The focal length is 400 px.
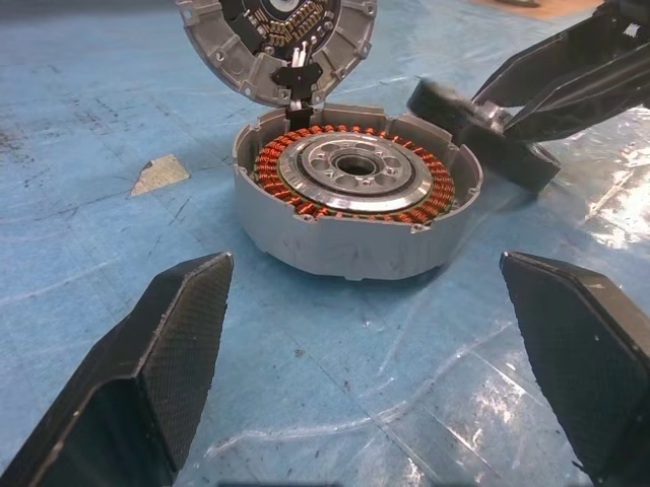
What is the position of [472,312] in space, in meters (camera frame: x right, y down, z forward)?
(0.052, 0.024, 0.143)

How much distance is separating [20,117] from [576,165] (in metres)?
0.318

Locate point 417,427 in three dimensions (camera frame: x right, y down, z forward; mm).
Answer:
(25, 50, 110)

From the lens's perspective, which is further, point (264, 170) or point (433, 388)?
point (264, 170)

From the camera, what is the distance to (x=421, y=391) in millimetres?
118

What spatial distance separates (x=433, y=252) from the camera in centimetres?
13.4

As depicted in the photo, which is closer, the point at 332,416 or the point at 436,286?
the point at 332,416

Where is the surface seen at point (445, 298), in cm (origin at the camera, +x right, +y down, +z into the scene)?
(4.4, 1.9, 14.7)

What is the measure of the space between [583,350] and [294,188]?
0.099 m

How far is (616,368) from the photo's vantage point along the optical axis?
64 mm

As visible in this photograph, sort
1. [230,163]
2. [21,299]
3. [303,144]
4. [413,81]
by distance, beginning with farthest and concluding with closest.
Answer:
[413,81]
[230,163]
[303,144]
[21,299]

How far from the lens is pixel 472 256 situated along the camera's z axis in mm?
167

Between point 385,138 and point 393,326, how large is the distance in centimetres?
9.0

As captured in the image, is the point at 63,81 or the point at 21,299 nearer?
the point at 21,299

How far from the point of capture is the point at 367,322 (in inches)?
5.33

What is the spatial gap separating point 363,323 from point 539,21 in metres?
0.613

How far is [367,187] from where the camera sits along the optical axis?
0.146 m

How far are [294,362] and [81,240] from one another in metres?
0.097

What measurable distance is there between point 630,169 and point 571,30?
9.3 centimetres

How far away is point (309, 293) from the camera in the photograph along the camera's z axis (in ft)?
0.467

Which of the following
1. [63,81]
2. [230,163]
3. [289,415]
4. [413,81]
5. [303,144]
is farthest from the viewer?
[413,81]

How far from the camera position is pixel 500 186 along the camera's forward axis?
0.687 ft

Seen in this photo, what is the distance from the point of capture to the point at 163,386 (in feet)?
0.215
